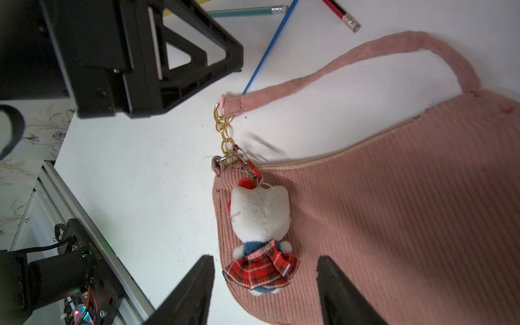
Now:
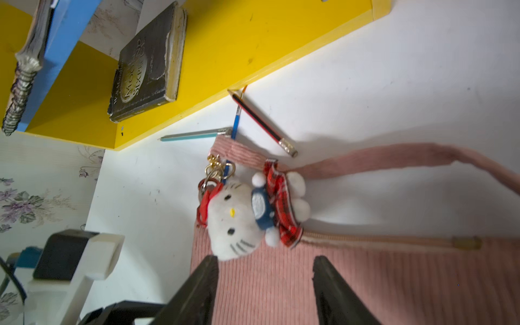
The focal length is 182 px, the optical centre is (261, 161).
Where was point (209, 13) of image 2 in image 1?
out of view
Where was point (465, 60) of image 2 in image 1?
out of view
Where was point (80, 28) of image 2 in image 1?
out of view
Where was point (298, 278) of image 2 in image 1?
[344, 128]
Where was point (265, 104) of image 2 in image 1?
out of view
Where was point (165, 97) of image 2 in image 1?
out of view
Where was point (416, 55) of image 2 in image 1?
out of view
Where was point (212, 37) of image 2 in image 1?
out of view
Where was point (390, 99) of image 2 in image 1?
out of view
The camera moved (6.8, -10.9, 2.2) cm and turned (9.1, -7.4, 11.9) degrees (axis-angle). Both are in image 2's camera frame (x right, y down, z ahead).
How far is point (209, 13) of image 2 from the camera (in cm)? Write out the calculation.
Same point in image 1: out of view, so can't triangulate
Estimated depth ≈ 26.5 cm
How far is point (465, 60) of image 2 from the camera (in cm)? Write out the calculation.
Same point in image 1: out of view, so can't triangulate
Estimated depth ≈ 11.5 cm
